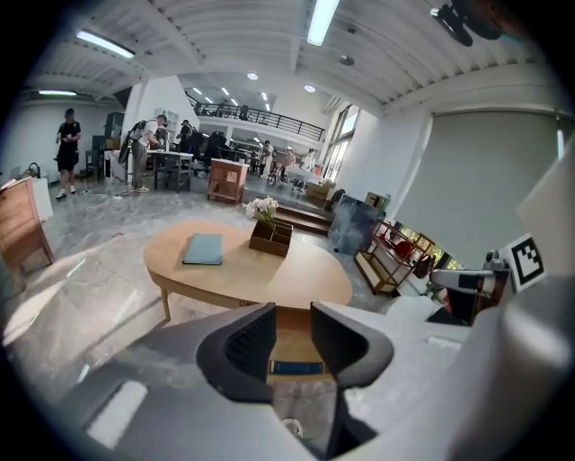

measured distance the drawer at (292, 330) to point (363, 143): 3.49 metres
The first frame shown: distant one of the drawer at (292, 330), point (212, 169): point (212, 169)
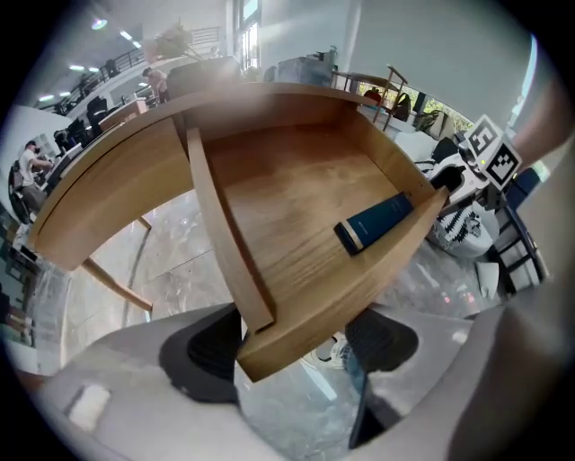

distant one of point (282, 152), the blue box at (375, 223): point (282, 152)
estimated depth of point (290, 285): 0.14 metres
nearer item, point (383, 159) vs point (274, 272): point (274, 272)
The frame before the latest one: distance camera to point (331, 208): 2.99 metres
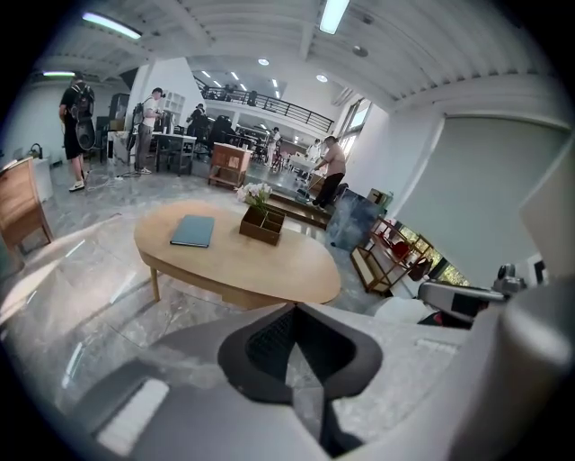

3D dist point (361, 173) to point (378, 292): 2.27 metres
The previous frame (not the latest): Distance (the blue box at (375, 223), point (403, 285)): 0.47 metres
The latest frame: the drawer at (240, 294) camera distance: 0.42 metres
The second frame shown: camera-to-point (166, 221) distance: 0.52 metres
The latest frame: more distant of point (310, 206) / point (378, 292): point (310, 206)
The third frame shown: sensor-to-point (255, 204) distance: 0.61 metres
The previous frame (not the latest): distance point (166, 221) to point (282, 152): 0.67 metres
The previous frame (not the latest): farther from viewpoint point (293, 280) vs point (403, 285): point (403, 285)
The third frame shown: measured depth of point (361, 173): 2.45 metres
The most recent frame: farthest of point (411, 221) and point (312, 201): point (312, 201)
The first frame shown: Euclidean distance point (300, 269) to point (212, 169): 2.35 metres
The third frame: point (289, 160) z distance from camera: 3.69 metres
